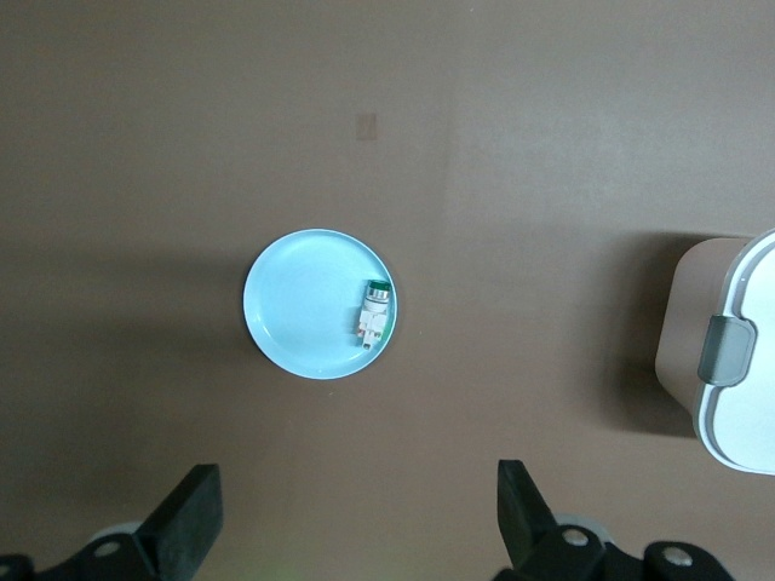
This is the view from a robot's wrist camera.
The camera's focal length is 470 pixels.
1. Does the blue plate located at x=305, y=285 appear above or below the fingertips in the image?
above
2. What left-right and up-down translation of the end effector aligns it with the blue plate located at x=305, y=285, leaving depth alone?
95 mm left, 39 mm up
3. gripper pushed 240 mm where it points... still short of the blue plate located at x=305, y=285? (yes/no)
yes
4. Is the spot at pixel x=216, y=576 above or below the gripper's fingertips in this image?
below
